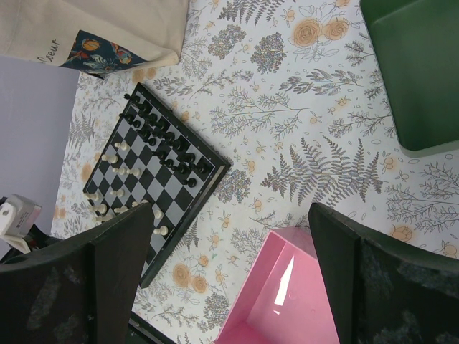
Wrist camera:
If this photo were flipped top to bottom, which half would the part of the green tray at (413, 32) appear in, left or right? right
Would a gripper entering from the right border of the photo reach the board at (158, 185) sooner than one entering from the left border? no
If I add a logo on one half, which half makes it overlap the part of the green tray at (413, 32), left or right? right
